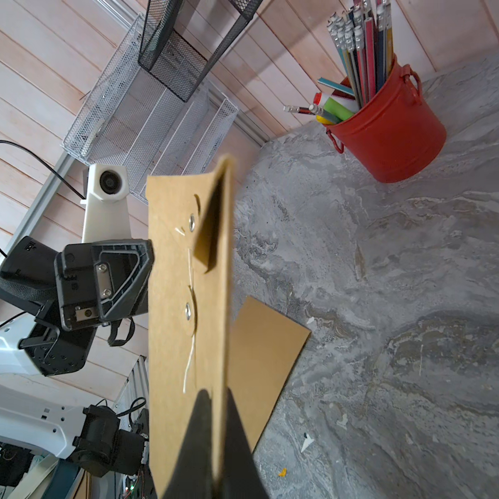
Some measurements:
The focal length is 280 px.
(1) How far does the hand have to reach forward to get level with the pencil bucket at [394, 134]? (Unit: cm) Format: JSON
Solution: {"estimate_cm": 28.4}
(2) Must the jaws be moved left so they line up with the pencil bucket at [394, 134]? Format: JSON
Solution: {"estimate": false}
